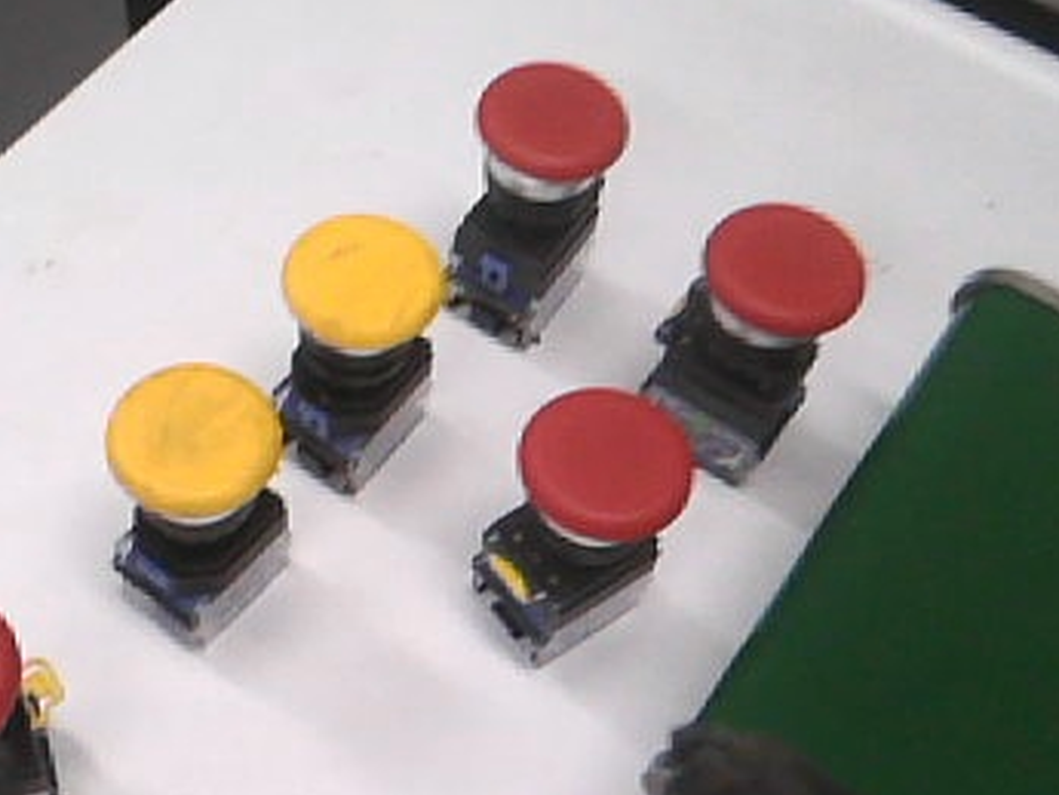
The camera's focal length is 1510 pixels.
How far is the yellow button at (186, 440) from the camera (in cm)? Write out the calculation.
Actual span ≈ 3.7 cm
Edge pixels: (108, 440), (280, 440)
Apparent span = 280 - 108 = 172 px
Distance = focal length × actual span / apparent span = 1510 × 3.7 / 172 = 32.5 cm
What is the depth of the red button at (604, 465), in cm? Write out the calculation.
Actual span ≈ 3.7 cm
Edge pixels: (520, 465), (692, 465)
Apparent span = 692 - 520 = 172 px
Distance = focal length × actual span / apparent span = 1510 × 3.7 / 172 = 32.5 cm
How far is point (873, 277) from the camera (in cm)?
44.5
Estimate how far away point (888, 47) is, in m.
0.490
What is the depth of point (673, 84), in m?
0.479
